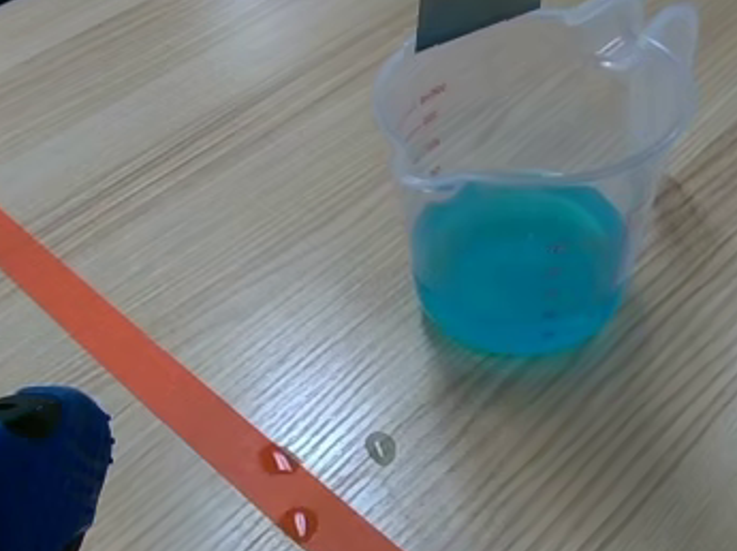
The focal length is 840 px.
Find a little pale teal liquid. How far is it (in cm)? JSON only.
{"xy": [513, 263], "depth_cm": 25.4}
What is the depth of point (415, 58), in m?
0.269
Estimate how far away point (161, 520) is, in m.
0.266
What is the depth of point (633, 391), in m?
0.280
